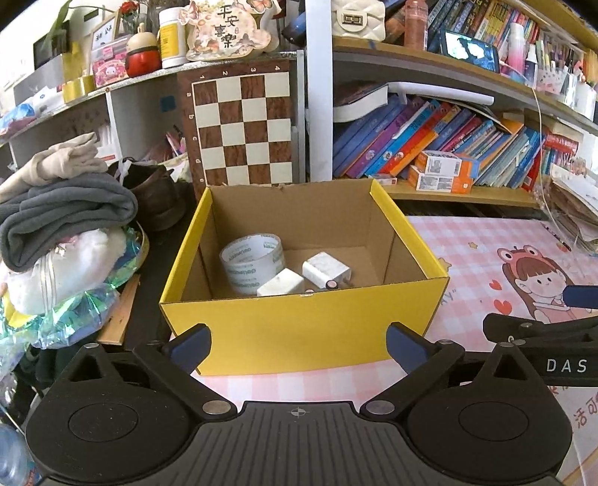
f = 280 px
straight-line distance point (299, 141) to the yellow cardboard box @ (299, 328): 15.7 inches
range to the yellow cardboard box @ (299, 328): 8.9 inches
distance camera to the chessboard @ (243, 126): 12.9 inches
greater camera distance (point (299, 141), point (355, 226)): point (299, 141)
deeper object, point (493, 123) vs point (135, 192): point (493, 123)
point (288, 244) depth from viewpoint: 16.8 inches
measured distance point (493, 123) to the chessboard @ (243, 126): 23.1 inches
